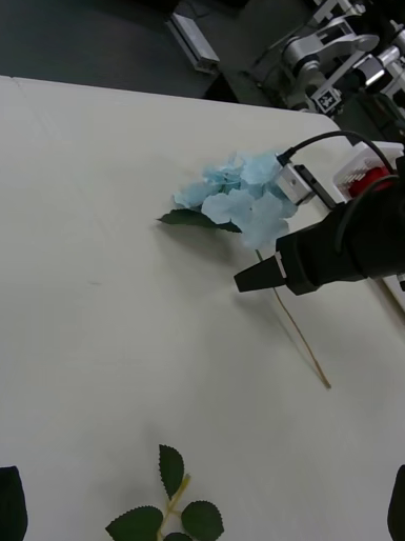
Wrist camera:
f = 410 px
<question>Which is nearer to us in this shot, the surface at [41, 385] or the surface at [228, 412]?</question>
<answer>The surface at [41, 385].</answer>
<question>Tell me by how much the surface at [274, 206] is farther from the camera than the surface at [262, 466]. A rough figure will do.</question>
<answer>Approx. 0.06 metres.</answer>
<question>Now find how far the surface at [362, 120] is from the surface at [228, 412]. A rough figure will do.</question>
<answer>Approx. 4.72 metres.</answer>
